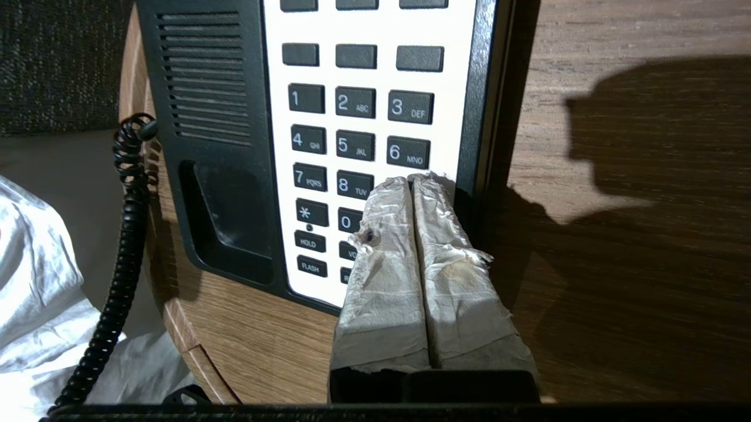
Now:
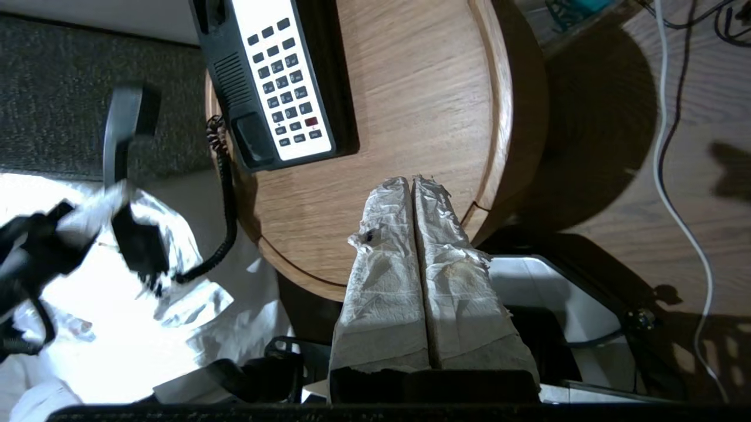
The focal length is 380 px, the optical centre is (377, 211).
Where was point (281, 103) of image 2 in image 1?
[335, 191]
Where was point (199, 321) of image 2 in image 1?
[58, 364]
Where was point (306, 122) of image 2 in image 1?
hidden
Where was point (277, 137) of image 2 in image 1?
[295, 249]
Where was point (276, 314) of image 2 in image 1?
hidden
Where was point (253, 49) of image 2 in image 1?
[293, 25]
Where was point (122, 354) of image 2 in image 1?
out of view
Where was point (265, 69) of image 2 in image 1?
[316, 94]
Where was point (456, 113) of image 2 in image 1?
out of view
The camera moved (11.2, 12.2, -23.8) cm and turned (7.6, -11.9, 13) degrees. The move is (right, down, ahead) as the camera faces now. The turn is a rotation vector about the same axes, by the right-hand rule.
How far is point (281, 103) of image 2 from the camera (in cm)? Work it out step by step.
Match in image 1: (335, 191)
Lens distortion: small
With the camera's turn undone = (335, 191) rotated by (-7.6, 11.9, -13) degrees = (416, 242)
Shift in y = 242 − 103 = 139 px
Pixels from centre = 242 − 211 = 31 px
Depth = (focal length × move down − pixels from centre × move ahead) ÷ shift = (380 × 12.2 − 31 × (-23.8)) ÷ 139 = (4636 − (-737.8)) ÷ 139 = 5373.8 ÷ 139 = 38.7 cm
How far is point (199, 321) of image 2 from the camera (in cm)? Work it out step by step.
Match in image 1: (58, 364)
Lens distortion: small
With the camera's turn undone = (58, 364) rotated by (-7.6, 11.9, -13) degrees = (200, 458)
Shift in y = 458 − 321 = 137 px
Pixels from centre = 458 − 211 = 247 px
Depth = (focal length × move down − pixels from centre × move ahead) ÷ shift = (380 × 12.2 − 247 × (-23.8)) ÷ 137 = (4636 − (-5878.6)) ÷ 137 = 10514.6 ÷ 137 = 76.7 cm
